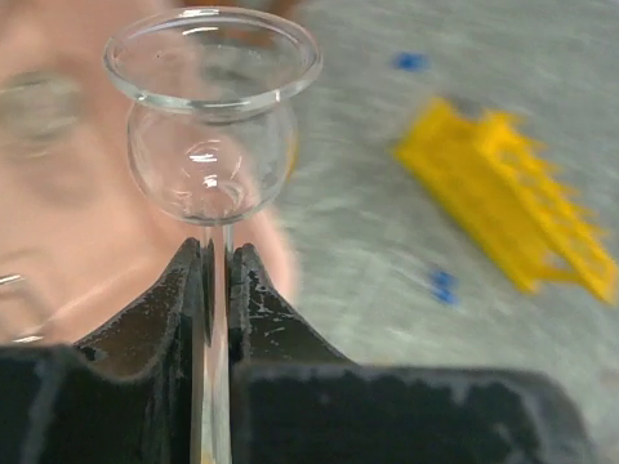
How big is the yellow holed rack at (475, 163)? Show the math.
Real size ≈ 24.8 cm
Opposite edges: (429, 110), (611, 304)
Apparent size = √((611 − 429)² + (304 − 110)²) = 266 px
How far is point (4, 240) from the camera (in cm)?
34.9
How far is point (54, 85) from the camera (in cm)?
28.3
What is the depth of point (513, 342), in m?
0.59
